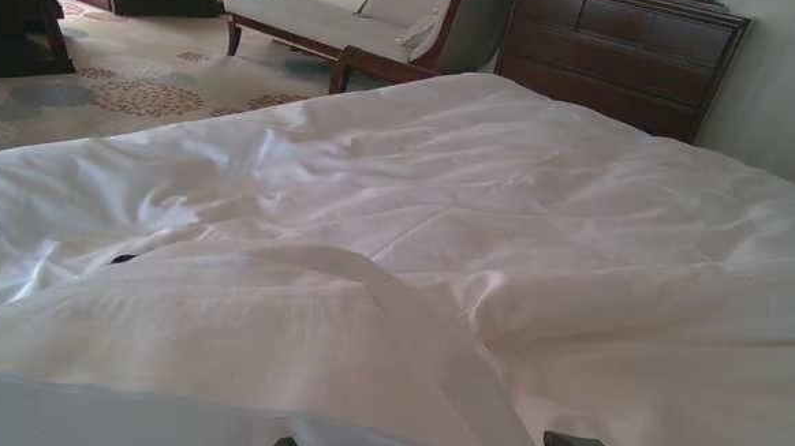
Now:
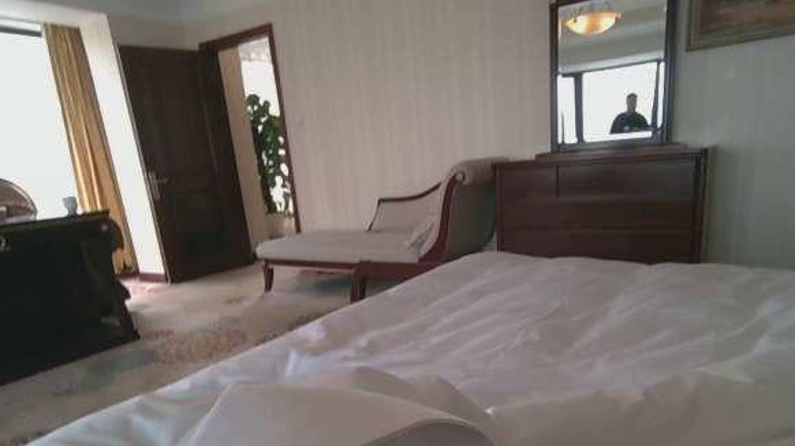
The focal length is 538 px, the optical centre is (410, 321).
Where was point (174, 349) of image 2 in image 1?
[115, 95]
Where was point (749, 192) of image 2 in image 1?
[766, 85]
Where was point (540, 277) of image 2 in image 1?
[543, 118]
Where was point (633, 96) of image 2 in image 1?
out of view
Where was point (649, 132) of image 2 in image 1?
out of view
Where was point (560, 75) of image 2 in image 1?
out of view
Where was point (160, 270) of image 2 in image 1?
out of view
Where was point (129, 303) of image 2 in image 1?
[62, 24]
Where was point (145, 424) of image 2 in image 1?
[95, 173]
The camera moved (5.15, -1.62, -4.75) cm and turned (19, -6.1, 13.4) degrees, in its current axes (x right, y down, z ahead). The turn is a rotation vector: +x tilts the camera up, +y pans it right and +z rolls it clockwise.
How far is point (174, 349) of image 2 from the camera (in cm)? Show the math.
In image 1: (115, 95)
Lens distortion: small
Without the rotation = (115, 95) rotated by (-19, 6.1, -13.4) degrees = (180, 349)
Disparity in x = 180 - 174 = 6 px, too small to triangulate
Depth: about 299.3 cm
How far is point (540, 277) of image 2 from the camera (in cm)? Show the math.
In image 1: (543, 118)
Lens distortion: small
Without the rotation = (543, 118) rotated by (-19, 6.1, -13.4) degrees = (565, 271)
Disparity in x = 565 - 540 = 25 px
Pixels from centre = 565 - 410 = 155 px
Depth = (focal length * move right - pixels from centre * move ahead) / disparity = (538 * 5.15 - 155 * (-4.75)) / 25 = (2770.7 - (-736.25)) / 25 = 3506.95 / 25 = 140.3 cm
